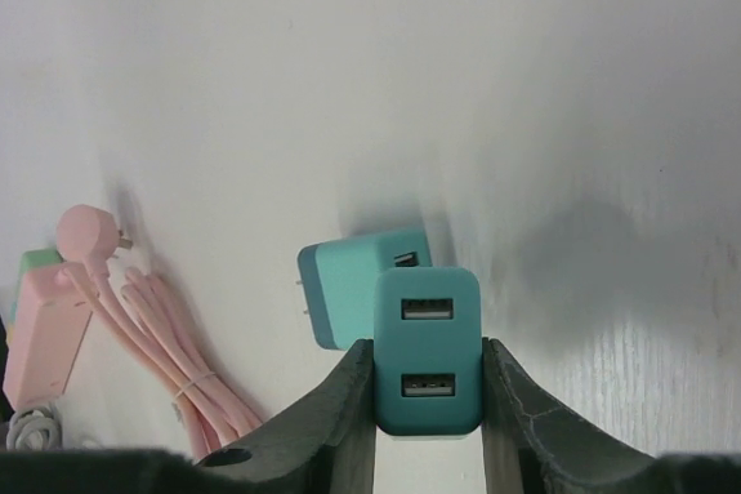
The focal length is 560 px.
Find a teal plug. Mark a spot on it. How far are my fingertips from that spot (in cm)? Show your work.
Where the fingertips would meet: at (429, 348), depth ~ 15.0 cm
Teal plug: at (428, 335), depth ~ 13.1 cm
Ahead = object depth - fingertip depth = 13.1 - 15.0 = -1.9 cm
Right of the fingertips ~ 0.0 cm
Down from the fingertips ~ -0.5 cm
Total distance = sqrt(ahead**2 + right**2 + down**2) = sqrt((-1.9)**2 + 0.0**2 + (-0.5)**2) = 2.0 cm
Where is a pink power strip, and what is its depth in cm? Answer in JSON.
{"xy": [53, 308], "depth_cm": 40.8}
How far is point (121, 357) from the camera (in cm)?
43.0
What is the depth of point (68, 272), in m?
0.387
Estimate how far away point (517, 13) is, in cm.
16.2
